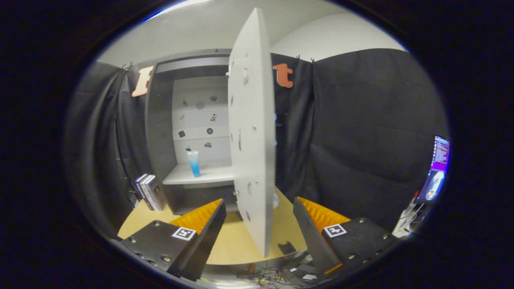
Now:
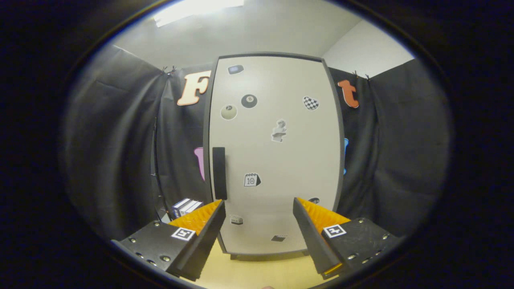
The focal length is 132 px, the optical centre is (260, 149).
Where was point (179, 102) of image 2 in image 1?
[133, 94]
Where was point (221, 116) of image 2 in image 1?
moved
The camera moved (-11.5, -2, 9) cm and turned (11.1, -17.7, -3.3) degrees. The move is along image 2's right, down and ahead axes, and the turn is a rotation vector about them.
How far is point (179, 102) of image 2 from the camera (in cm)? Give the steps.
In image 1: (133, 94)
Lens distortion: too large to triangulate
Estimated depth ≈ 74.5 cm
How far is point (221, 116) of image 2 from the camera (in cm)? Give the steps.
In image 1: it moved, so can't triangulate
Estimated depth ≈ 27.2 cm
